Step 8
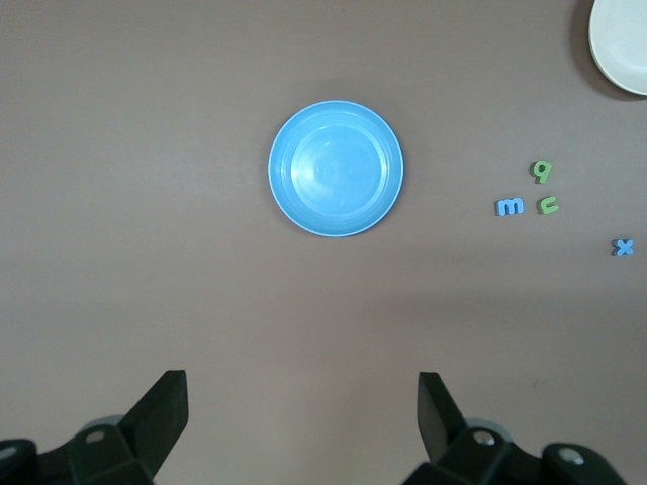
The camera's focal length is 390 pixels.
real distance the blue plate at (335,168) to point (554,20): 15.3 in
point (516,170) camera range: 23.5 in
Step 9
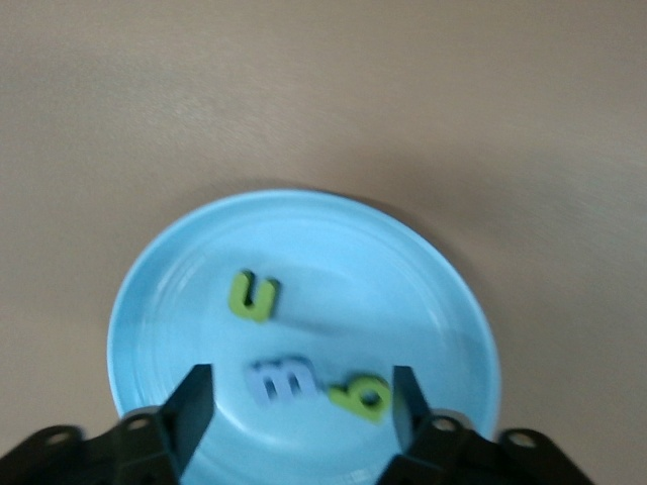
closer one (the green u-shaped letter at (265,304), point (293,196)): point (293,196)
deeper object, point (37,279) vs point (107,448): point (37,279)
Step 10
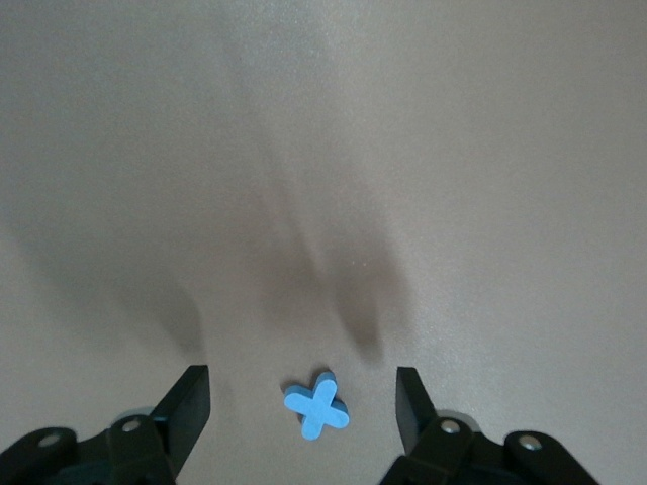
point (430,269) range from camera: 6.6 in
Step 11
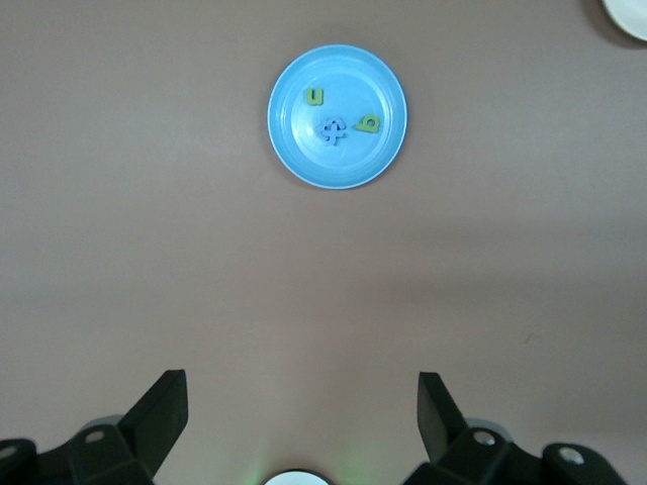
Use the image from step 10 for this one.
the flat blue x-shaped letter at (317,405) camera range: 6.6 in
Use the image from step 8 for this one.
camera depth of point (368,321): 24.5 in
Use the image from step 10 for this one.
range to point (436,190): 6.5 in
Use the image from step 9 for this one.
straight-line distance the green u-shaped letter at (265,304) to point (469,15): 6.6 in
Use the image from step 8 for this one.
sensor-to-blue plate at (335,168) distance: 23.3 in
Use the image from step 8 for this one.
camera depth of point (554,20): 22.6 in
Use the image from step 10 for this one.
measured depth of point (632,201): 6.6 in
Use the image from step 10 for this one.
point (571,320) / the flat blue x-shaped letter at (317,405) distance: 4.7 in
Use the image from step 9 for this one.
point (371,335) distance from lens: 8.1 in
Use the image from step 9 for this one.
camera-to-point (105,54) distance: 7.7 in
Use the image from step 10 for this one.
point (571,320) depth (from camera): 6.9 in
